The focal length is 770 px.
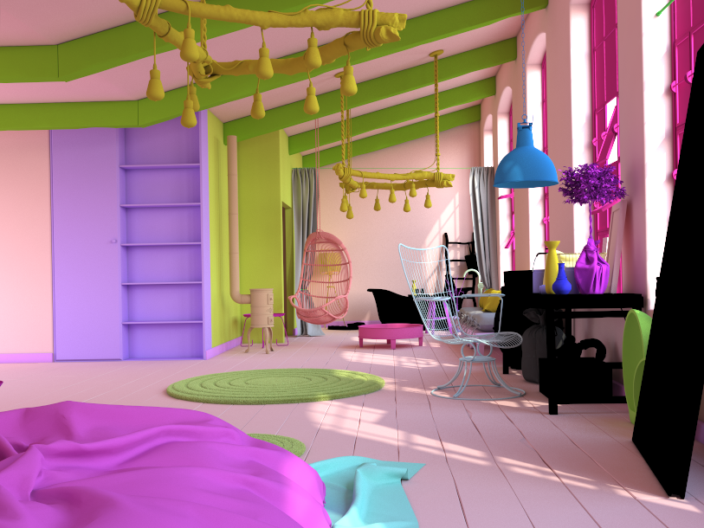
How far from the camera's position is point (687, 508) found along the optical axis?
122 inches

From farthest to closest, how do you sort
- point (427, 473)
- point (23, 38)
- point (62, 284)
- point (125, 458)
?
1. point (62, 284)
2. point (23, 38)
3. point (427, 473)
4. point (125, 458)

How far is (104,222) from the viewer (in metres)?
9.23

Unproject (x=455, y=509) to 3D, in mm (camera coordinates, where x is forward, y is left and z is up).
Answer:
(3156, -426, -1015)

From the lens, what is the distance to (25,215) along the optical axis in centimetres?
930

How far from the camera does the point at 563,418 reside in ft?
16.6

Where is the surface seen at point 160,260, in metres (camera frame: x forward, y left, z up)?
(9.45, 2.35, 0.05)

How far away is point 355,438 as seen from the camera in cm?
459

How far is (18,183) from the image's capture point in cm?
931

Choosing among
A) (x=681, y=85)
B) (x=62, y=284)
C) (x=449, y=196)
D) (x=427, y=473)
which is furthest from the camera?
(x=449, y=196)

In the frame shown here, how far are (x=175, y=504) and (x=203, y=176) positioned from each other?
7.47 metres

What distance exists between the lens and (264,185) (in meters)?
11.4

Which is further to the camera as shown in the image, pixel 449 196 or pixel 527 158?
pixel 449 196

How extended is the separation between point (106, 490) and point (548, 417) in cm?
366

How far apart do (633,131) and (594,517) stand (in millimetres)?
3299

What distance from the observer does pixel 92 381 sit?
293 inches

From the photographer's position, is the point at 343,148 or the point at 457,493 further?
the point at 343,148

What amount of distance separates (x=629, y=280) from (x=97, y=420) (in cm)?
404

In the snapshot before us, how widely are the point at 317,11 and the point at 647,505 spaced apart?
10.0 feet

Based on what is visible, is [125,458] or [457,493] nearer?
[125,458]

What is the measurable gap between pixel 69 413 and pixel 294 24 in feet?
8.18

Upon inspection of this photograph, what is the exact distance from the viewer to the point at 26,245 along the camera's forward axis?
929cm

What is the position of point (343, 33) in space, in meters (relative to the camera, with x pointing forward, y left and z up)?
(8.17, 0.09, 2.44)
